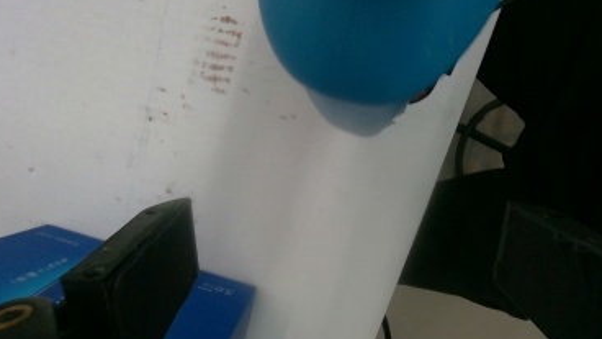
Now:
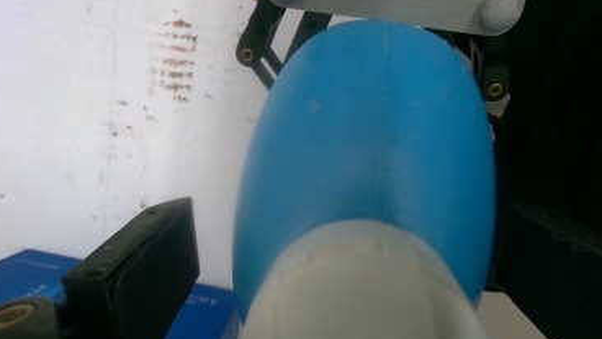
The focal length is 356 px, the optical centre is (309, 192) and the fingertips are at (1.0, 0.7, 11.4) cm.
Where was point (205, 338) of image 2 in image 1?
[220, 324]
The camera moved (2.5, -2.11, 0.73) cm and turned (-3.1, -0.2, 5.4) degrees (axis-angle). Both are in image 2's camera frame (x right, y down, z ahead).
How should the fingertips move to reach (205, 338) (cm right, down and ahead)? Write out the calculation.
Same point in image 1: (220, 324)
Lens distortion: small
Corrected for the turn = (220, 324) rotated by (3.1, 0.2, -5.4) degrees = (235, 310)
Shift in x = 235 - 205 = 30 px
Pixels from centre = 235 - 309 = -74 px
Depth = (focal length * move right - pixels from centre * move ahead) / shift = (356 * 2.5 - (-74) * 0.73) / 30 = (890 - (-54.02)) / 30 = 944.02 / 30 = 31.5 cm
Right of the camera = (x - centre x) * depth / focal length = (205 - 309) * 31.5 / 356 = -9.2 cm
Down from the camera = (y - centre y) * depth / focal length = (338 - 192) * 31.5 / 356 = 12.9 cm
From the fingertips = (right, down, depth) - fingertips = (-9.2, 12.9, 31.5) - (1.0, 0.7, 11.4) = (-10.2, 12.2, 20.1) cm
Between the fingers? no
